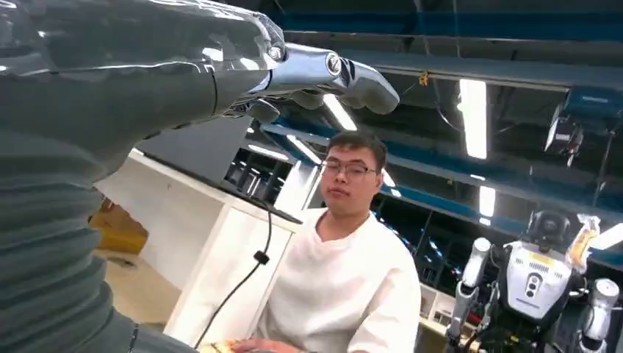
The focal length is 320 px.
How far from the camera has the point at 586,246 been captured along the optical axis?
0.968 metres

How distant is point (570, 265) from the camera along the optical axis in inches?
38.07

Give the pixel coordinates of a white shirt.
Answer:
[344, 287]
